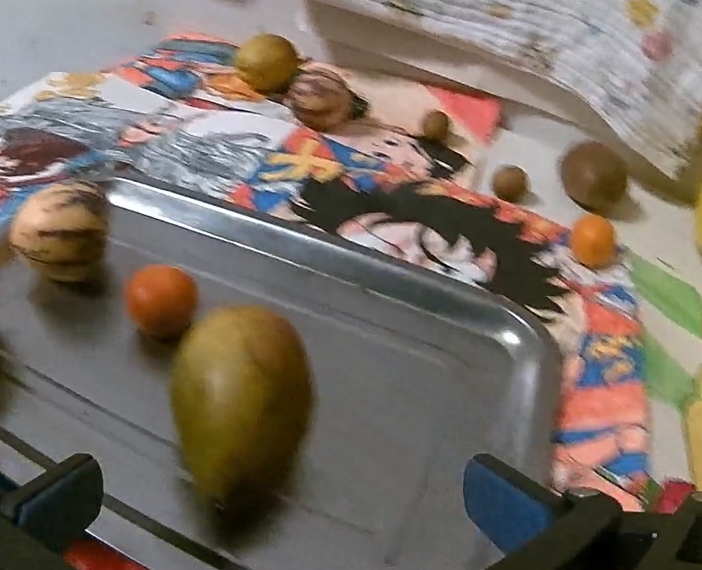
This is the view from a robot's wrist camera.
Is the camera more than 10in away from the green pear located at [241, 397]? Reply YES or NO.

NO

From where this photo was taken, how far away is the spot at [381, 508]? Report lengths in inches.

It's 7.8in away.

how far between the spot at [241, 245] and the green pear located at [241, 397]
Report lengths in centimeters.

About 15.3cm.

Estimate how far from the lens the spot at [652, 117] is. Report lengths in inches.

Roughly 15.8in.

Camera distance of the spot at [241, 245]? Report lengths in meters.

The depth is 0.311m.

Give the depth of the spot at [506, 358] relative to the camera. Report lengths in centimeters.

27.2cm, roughly.

